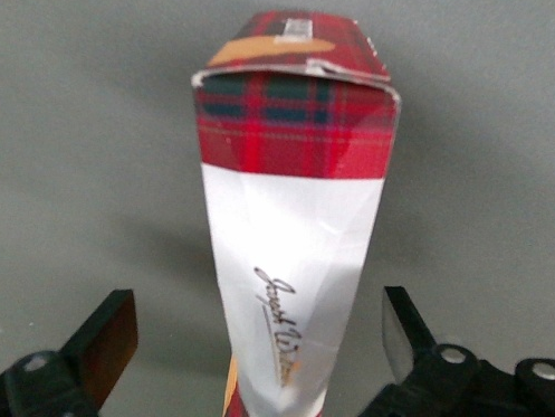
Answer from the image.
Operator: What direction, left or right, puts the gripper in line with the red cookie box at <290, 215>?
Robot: Right.
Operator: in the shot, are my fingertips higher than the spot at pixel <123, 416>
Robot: Yes.
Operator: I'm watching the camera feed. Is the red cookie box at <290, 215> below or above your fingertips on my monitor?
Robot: Above.
